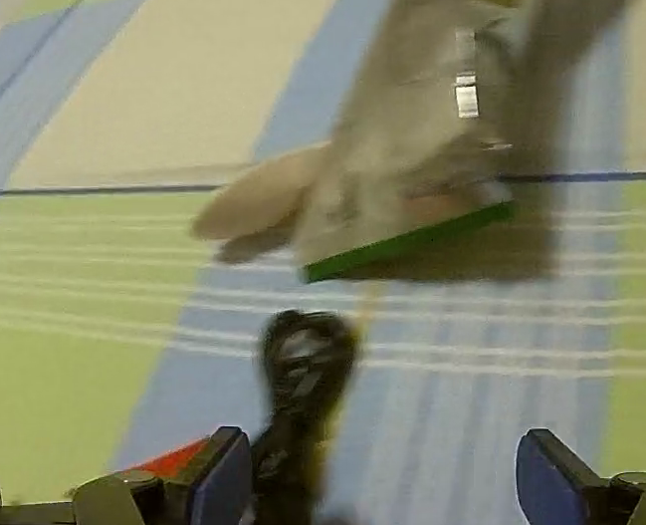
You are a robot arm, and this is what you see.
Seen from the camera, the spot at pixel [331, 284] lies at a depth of 242 mm.
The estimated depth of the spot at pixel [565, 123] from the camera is 250 mm.
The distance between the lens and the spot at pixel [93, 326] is 269 mm.
